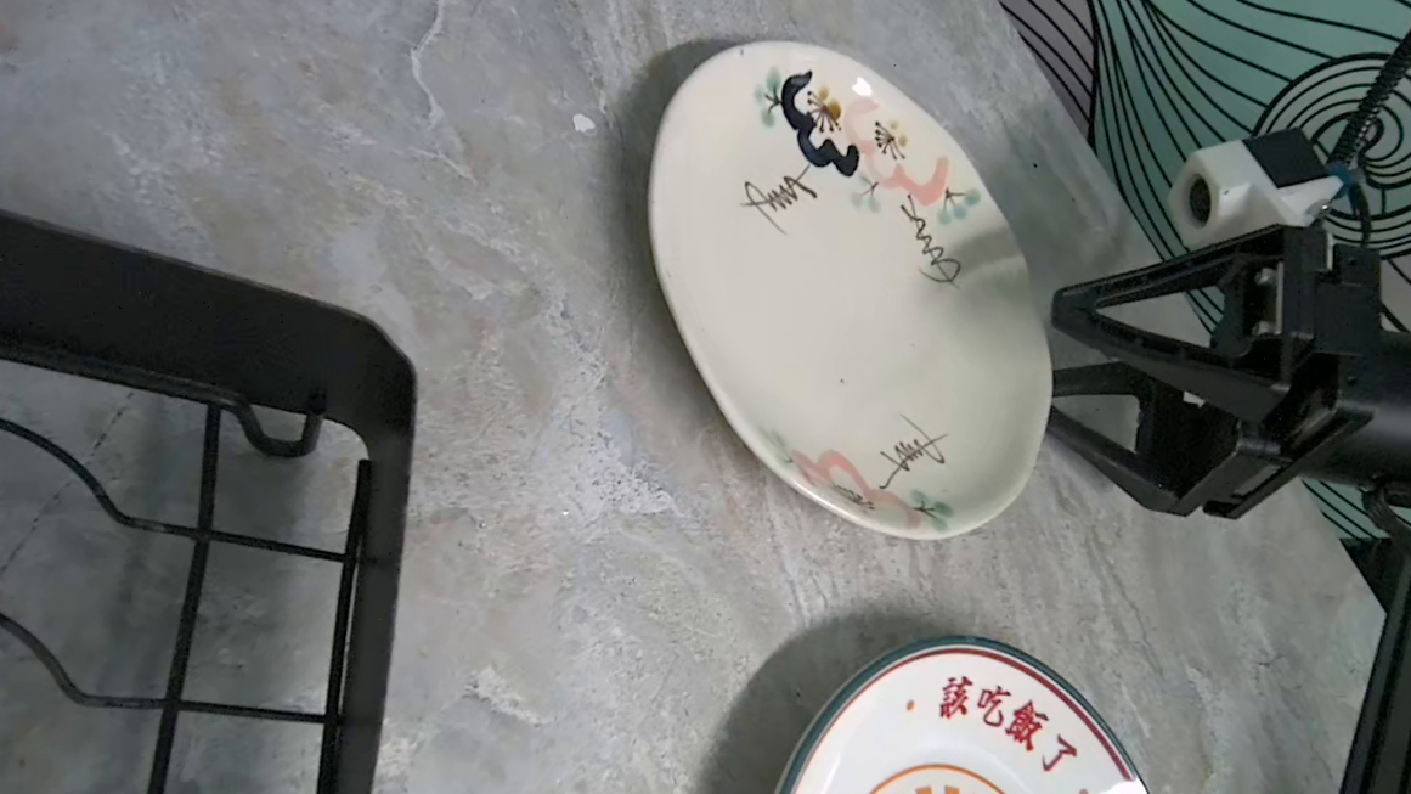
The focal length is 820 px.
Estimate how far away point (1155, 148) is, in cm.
52.0
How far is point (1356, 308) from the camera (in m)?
0.284
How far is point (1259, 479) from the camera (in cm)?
32.2
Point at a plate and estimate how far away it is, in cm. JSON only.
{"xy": [835, 251], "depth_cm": 34.5}
